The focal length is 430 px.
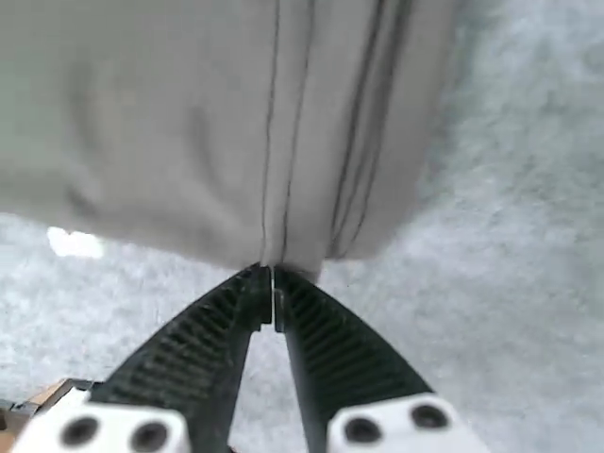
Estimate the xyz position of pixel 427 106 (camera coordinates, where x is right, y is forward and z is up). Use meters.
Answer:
(0.035, 0.114, 0.031)

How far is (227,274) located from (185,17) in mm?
89

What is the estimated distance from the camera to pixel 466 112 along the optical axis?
0.116 meters

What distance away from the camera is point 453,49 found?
106mm

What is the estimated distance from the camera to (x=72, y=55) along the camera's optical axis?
0.399 feet

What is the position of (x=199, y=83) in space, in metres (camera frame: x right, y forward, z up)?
(-0.027, 0.121, 0.039)

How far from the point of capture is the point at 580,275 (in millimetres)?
142

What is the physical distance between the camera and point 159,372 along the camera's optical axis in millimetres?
89

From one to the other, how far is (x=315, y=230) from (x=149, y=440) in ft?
0.264

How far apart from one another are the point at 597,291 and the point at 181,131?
146 millimetres

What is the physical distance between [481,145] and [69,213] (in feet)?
0.455

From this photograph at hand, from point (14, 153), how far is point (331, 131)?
0.106m

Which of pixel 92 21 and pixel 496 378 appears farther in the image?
pixel 496 378

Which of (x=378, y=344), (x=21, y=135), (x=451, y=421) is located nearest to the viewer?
(x=451, y=421)

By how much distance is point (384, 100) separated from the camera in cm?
11.5

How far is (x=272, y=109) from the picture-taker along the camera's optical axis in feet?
0.397

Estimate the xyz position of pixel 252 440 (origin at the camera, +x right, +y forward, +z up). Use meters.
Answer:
(-0.025, 0.240, -0.122)

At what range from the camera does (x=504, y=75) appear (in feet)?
0.357

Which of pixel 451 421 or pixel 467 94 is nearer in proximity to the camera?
pixel 451 421

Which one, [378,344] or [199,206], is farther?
[199,206]

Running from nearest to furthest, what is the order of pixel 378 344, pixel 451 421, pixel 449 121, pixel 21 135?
pixel 451 421 < pixel 378 344 < pixel 449 121 < pixel 21 135

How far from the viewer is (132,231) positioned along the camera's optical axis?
15.5cm

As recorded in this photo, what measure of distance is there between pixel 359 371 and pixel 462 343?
3.82 inches
